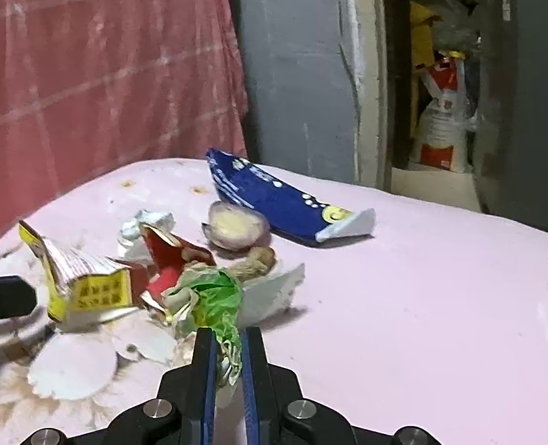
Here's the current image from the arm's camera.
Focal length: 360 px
- How far is it from the red checked cloth near (37, 76) over to pixel (157, 256)? Don't use digits.
- two hundred sixty-three millimetres
- Between the crumpled green wrapper near (219, 306) and pixel (203, 431), how far is it? Don't use digits.
- sixty-four millimetres
- what depth is the red checked cloth near (37, 76) at
Don't use digits.
- two hundred eighty-nine millimetres
- Give the depth of pixel (412, 227) relative to the camera. Don't use digits.
- two hundred thirty-seven millimetres
- How far off is the crumpled green wrapper near (219, 306) from whoever took this picture? Don't use digits.
- one hundred thirty-two millimetres
- Depth check: which is nearer the camera, pixel (157, 256) or pixel (493, 406)?
- pixel (493, 406)
- When you look at this photo, can you tell me which of the two, pixel (506, 70) or pixel (203, 431), is positioned farther away from the camera that took it?
- pixel (506, 70)
